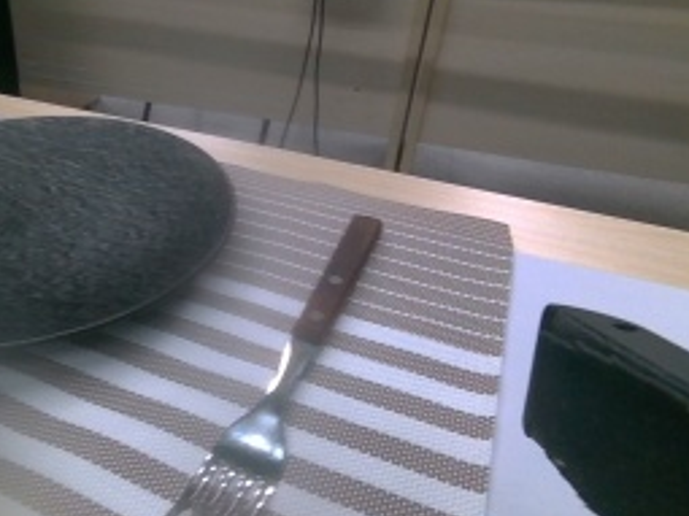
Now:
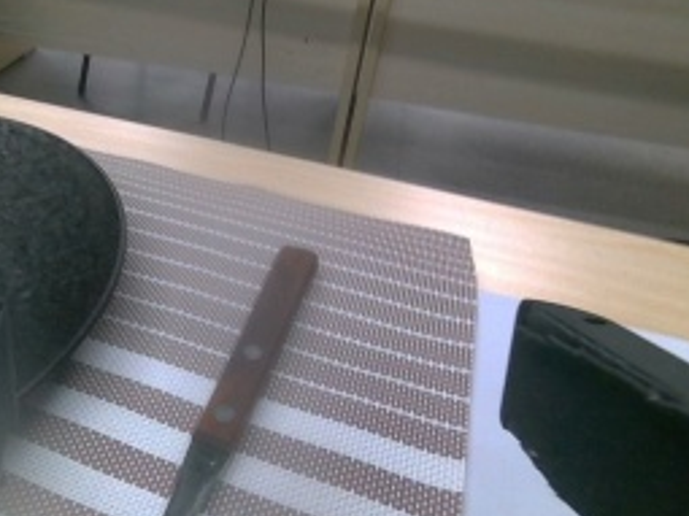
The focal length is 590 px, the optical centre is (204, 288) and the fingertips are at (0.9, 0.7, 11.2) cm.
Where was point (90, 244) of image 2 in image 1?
[207, 207]
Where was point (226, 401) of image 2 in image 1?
[318, 308]
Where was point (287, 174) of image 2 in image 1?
[351, 175]
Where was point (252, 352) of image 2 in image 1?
[335, 279]
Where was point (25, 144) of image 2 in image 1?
[147, 140]
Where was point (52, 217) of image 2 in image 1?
[174, 190]
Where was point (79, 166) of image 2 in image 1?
[192, 154]
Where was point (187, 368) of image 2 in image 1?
[284, 294]
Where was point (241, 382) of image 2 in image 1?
[328, 298]
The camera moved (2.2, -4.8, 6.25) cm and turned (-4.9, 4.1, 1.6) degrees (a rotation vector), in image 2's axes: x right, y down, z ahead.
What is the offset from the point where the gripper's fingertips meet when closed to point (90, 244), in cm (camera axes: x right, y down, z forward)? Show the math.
In image 1: (207, 207)
Lens distortion: small
Without the rotation = (207, 207) rotated by (4.9, -4.1, -1.6) degrees = (161, 155)
Shift in y = 155 - 244 = -89 px
Pixels from centre = 155 - 288 = -133 px
Depth = (focal length * move down - pixels from centre * move ahead) / shift = (590 * (-4.8) - (-133) * 6.25) / (-89) = (-2832 - (-831.25)) / (-89) = -2000.75 / (-89) = 22.5 cm
Right of the camera = (x - centre x) * depth / focal length = (90 - 204) * 22.5 / 590 = -4.3 cm
Down from the camera = (y - centre y) * depth / focal length = (244 - 288) * 22.5 / 590 = -1.7 cm
From the fingertips = (right, down, depth) - fingertips = (-4.3, -1.7, 22.5) - (0.9, 0.7, 11.2) = (-5.2, -2.4, 11.3) cm
If I closed now, would that point be between the fingertips? no
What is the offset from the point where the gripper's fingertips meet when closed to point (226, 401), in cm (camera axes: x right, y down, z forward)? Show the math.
In image 1: (318, 308)
Lens distortion: small
Without the rotation = (318, 308) rotated by (4.9, -4.1, -1.6) degrees = (275, 255)
Shift in y = 255 - 401 = -146 px
Pixels from centre = 255 - 288 = -33 px
Depth = (focal length * move down - pixels from centre * move ahead) / shift = (590 * (-4.8) - (-33) * 6.25) / (-146) = (-2832 - (-206.25)) / (-146) = -2625.75 / (-146) = 18.0 cm
Right of the camera = (x - centre x) * depth / focal length = (226 - 204) * 18.0 / 590 = 0.7 cm
Down from the camera = (y - centre y) * depth / focal length = (401 - 288) * 18.0 / 590 = 3.4 cm
From the fingertips = (right, down, depth) - fingertips = (0.7, 3.4, 18.0) - (0.9, 0.7, 11.2) = (-0.2, 2.7, 6.8) cm
If I closed now, would that point be between the fingertips? no
